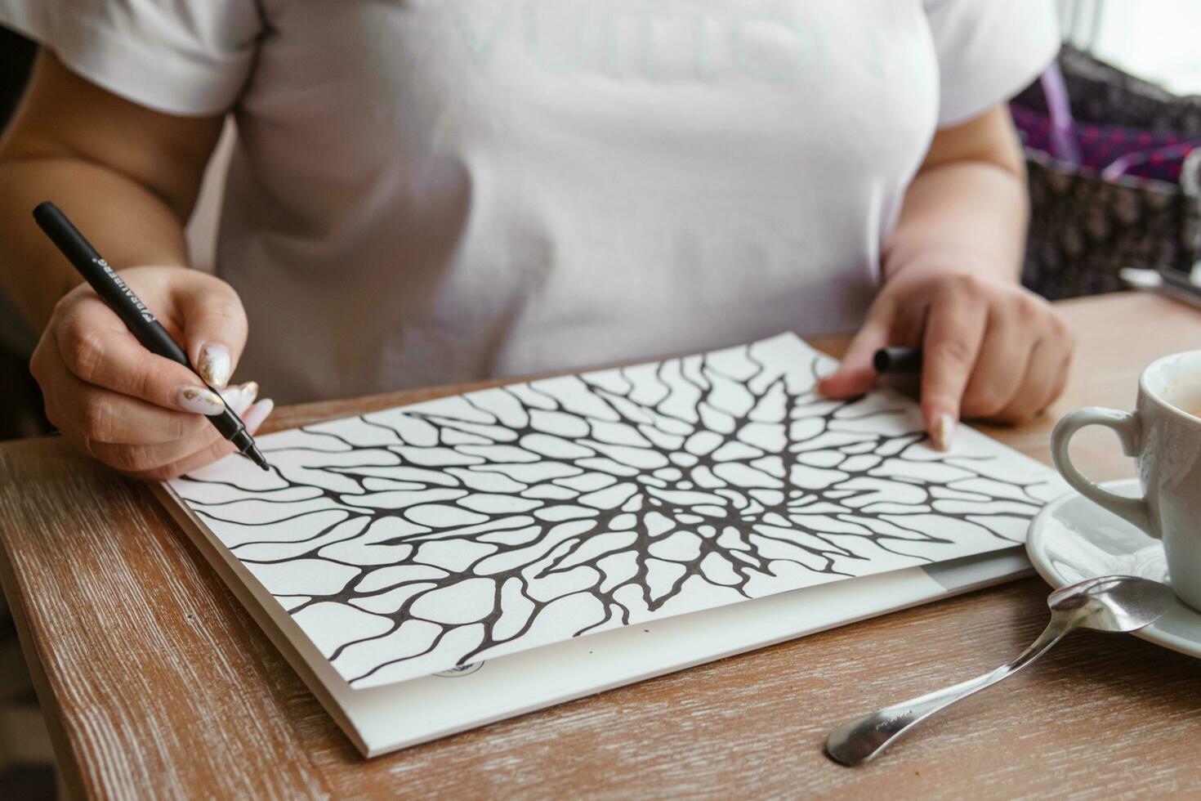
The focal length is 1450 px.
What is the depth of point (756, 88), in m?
0.733
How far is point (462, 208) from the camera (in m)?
0.703
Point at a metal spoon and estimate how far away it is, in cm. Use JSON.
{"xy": [1065, 616], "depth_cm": 45.8}
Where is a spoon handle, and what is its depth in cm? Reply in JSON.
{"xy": [919, 709], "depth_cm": 42.6}
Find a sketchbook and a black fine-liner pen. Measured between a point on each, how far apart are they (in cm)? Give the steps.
Sketchbook: pixel (598, 529), depth ~ 50.3 cm
Black fine-liner pen: pixel (135, 314), depth ~ 51.7 cm
Offset in the image plane ~ 18.1 cm
Depth offset = 51.7 - 50.3 = 1.4 cm
Total distance = sqrt(offset in the image plane**2 + depth offset**2) = sqrt(18.1**2 + 1.4**2) = 18.2 cm
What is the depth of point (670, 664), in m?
0.444
